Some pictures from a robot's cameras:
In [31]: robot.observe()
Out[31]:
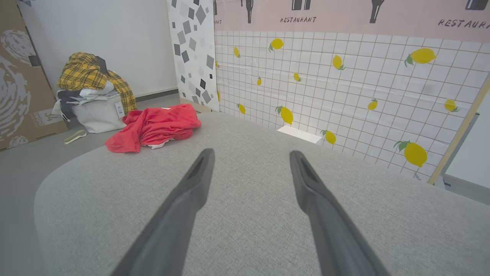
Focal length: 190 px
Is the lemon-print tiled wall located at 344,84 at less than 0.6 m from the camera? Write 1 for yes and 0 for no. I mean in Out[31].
0

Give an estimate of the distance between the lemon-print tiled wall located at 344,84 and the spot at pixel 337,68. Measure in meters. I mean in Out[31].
0.074

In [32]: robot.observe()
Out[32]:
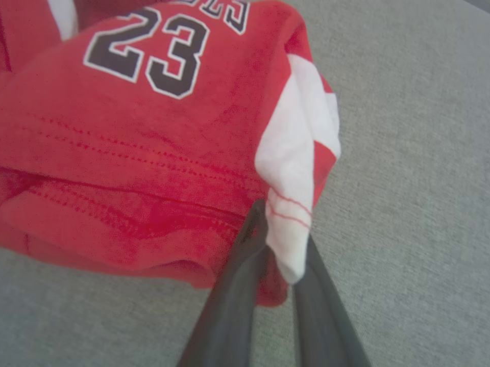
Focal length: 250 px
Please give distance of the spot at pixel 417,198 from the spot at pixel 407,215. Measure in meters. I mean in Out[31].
0.060

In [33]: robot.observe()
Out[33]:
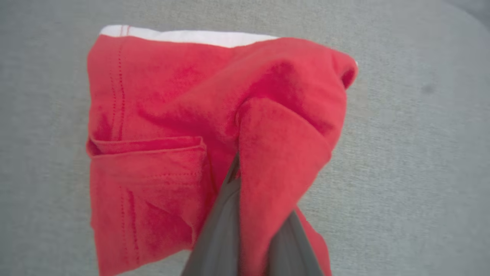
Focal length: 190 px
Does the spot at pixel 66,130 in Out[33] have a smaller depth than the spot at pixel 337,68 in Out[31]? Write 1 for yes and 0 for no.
1

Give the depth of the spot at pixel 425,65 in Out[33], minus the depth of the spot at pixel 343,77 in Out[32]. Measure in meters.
0.026

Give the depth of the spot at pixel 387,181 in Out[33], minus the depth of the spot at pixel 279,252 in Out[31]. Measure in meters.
-0.065

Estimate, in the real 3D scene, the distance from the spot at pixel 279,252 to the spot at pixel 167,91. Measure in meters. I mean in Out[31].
2.129

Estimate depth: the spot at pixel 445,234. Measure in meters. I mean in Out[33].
0.163

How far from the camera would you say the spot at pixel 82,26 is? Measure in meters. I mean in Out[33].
0.167

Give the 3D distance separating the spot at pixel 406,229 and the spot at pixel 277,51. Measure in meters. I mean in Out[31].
0.899

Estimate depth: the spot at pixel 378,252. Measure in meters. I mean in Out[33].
0.153

